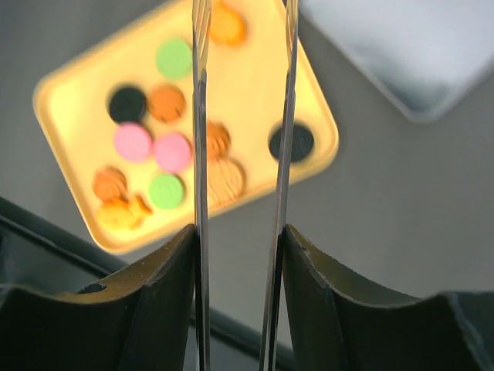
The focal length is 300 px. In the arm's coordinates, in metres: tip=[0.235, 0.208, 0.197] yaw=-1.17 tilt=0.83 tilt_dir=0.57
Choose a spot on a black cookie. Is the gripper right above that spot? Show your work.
Black cookie: pixel (292, 143)
Spot straight below the gripper: (271, 197)
Offset right in the image: about 0.021 m
Offset up in the image: about 0.056 m
Image right, in the arm's axes = (cos(yaw), sin(yaw)) = (cos(-1.17), sin(-1.17)) = (0.390, -0.921)
Image up, in the arm's axes = (-sin(yaw), cos(yaw)) = (0.921, 0.390)
Move = offset right * image right + offset up * image up = 0.021 * (0.390, -0.921) + 0.056 * (0.921, 0.390) = (0.060, 0.002) m
Goal = tip + move = (0.235, 0.208) + (0.060, 0.002) = (0.295, 0.210) m
Length of the move = sqrt(0.060^2 + 0.002^2) = 0.060 m
Lined up (within 0.02 m)? 0.060 >= 0.02, so no
